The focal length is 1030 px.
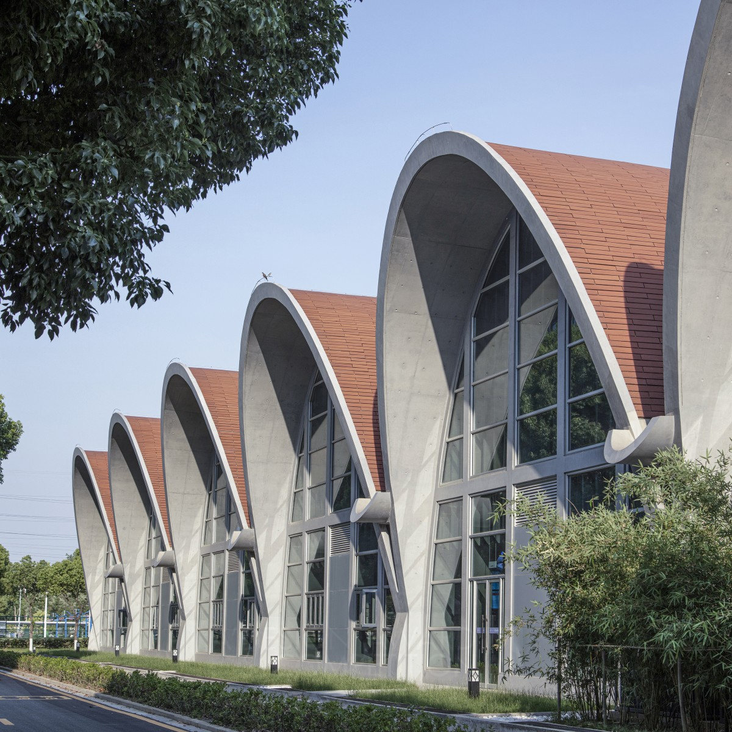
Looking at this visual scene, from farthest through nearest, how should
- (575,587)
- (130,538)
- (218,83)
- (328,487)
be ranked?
(130,538) → (328,487) → (575,587) → (218,83)

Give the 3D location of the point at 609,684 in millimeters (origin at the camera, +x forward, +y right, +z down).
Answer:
(14211, 3372, 4410)

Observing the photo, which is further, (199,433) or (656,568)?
(199,433)

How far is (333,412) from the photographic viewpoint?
3356 centimetres

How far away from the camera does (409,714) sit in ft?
43.1

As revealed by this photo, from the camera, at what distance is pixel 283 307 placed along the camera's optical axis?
33.8m

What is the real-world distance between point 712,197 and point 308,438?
21264 mm

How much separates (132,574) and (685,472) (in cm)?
4750

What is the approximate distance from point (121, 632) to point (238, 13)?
2187 inches

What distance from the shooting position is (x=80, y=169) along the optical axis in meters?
10.4

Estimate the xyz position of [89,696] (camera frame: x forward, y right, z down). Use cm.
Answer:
(2570, -692, 828)

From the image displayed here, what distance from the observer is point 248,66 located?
12.3 meters

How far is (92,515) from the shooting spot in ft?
219

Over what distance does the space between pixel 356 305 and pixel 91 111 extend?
75.9 feet

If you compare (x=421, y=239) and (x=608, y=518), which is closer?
(x=608, y=518)

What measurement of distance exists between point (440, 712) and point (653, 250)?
988cm

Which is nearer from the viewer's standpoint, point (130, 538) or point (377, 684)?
point (377, 684)

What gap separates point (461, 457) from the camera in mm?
25844

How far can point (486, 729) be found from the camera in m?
13.4

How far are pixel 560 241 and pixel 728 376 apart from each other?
13.6ft

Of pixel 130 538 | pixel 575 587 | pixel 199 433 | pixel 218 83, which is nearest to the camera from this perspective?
pixel 218 83

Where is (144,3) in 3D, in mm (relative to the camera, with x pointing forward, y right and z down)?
(10273, -2218, -3622)

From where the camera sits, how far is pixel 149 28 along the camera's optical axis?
10.5 m
